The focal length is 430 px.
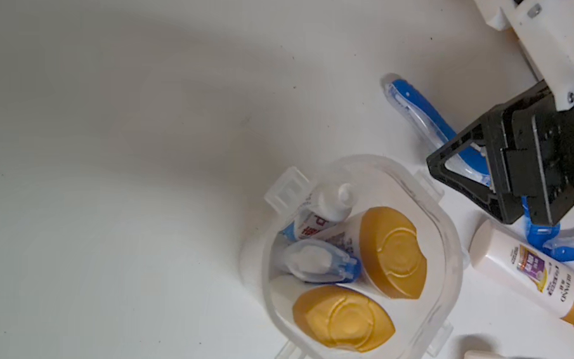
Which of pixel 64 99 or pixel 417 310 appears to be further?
pixel 64 99

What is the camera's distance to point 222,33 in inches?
11.76

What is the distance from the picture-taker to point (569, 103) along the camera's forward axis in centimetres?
21.4

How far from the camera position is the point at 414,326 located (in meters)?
0.171

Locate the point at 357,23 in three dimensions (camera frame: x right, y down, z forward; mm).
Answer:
(54, -105, 319)

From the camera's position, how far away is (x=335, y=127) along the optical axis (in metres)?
0.304

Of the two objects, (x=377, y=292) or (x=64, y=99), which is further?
(x=64, y=99)

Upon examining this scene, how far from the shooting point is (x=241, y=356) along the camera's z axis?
27.1cm

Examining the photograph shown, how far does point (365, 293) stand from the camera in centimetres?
18.1

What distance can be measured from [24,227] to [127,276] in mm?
53

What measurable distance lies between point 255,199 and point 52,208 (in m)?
0.104

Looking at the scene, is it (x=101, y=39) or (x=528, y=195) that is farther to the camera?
(x=101, y=39)

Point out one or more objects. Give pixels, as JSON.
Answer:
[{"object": "clear jar", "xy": [444, 303]}]

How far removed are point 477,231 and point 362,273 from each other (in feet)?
0.577

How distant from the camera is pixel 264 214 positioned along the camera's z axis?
0.939ft

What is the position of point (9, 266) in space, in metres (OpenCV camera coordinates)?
(-0.136, 0.044, 0.261)

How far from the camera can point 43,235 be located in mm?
266

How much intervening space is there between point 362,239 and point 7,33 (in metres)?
0.216
